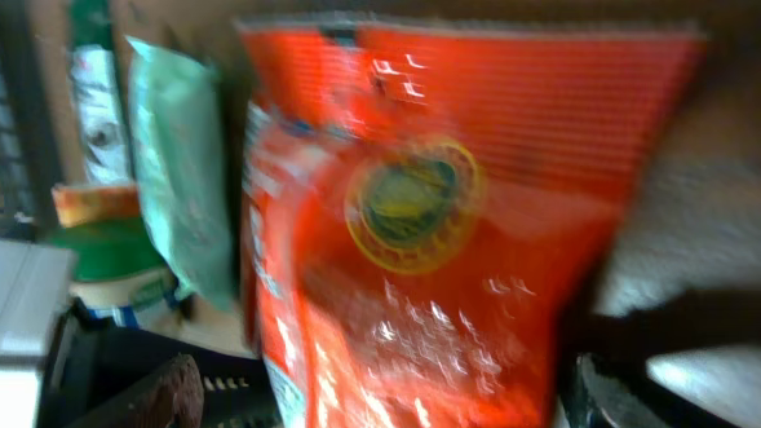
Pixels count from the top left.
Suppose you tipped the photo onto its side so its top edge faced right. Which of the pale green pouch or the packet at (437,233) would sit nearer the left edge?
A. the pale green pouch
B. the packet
B. the packet
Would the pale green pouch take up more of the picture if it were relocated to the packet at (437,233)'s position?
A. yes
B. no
A. yes
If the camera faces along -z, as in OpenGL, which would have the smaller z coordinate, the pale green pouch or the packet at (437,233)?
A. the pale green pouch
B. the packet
A. the pale green pouch
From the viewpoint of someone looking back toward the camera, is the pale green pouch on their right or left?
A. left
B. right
B. right
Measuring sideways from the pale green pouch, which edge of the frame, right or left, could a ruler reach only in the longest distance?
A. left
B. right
B. right
